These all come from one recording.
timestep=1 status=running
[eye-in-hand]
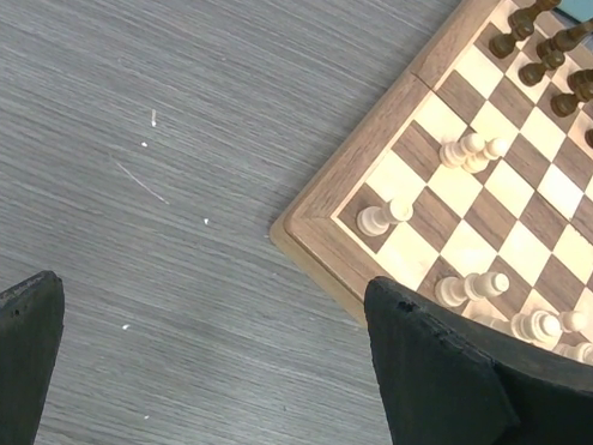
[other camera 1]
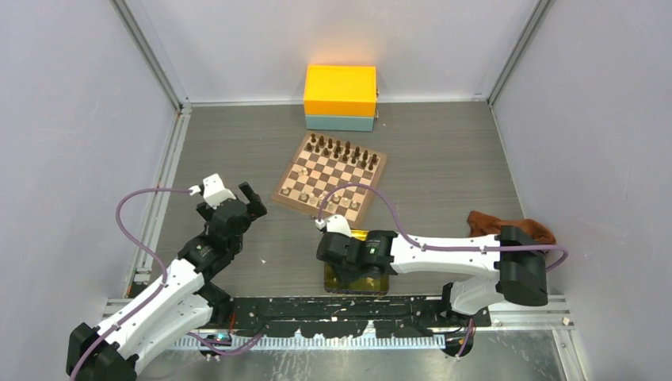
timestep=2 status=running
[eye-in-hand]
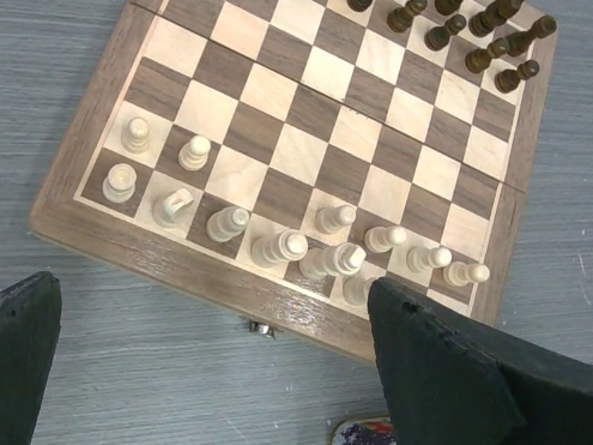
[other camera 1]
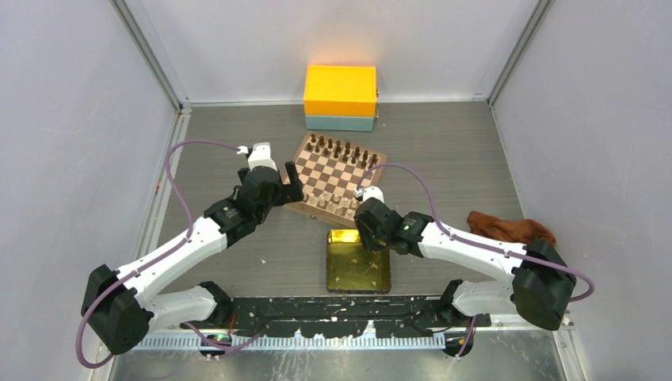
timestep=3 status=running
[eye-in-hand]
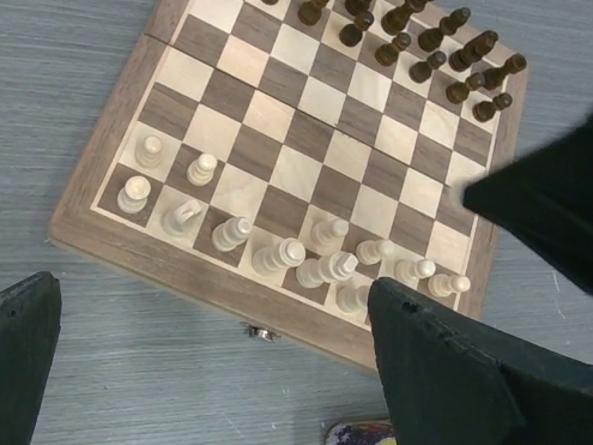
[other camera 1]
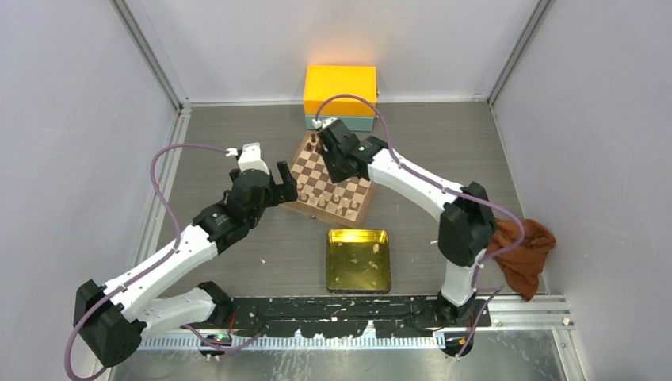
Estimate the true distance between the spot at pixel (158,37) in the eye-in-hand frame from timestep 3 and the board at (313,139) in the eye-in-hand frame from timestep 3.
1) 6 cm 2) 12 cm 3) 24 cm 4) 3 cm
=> 2)
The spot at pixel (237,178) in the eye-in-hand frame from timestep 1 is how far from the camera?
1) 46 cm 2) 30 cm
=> 2)
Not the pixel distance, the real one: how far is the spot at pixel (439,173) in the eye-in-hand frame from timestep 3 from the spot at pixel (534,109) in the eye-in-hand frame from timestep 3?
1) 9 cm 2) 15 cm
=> 2)
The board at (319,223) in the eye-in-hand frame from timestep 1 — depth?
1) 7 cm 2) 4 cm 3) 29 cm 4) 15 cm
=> 3)
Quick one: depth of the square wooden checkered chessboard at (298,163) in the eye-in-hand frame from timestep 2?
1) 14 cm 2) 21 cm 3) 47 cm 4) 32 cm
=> 4)
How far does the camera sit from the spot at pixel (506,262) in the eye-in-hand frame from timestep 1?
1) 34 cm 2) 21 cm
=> 1)
